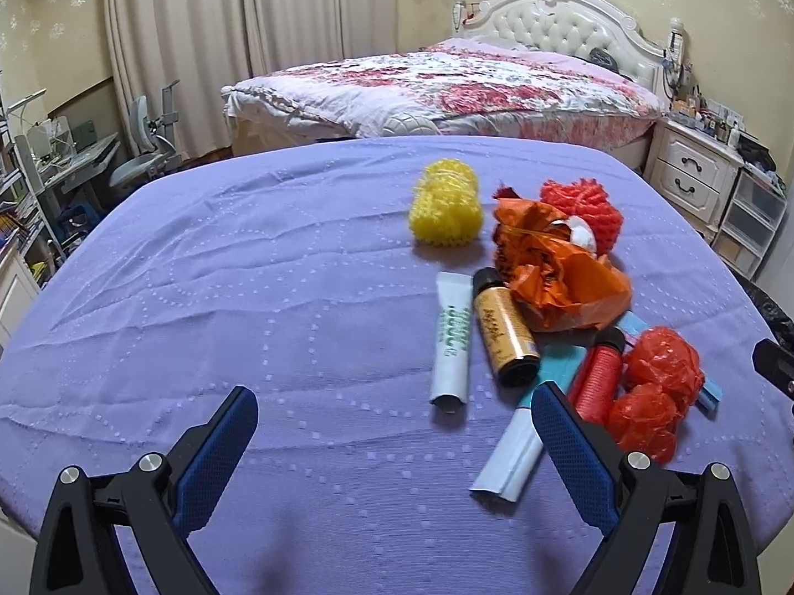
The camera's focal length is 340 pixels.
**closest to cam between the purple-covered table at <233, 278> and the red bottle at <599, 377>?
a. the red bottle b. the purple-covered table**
a.

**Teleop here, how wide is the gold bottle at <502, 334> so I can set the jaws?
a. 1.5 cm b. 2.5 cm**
b.

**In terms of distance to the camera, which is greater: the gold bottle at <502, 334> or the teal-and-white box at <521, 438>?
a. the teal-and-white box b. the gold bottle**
b.

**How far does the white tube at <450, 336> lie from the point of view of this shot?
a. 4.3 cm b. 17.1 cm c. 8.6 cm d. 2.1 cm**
b.

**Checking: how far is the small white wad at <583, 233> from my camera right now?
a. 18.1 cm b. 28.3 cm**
a.

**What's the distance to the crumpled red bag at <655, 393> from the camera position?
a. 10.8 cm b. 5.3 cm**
a.

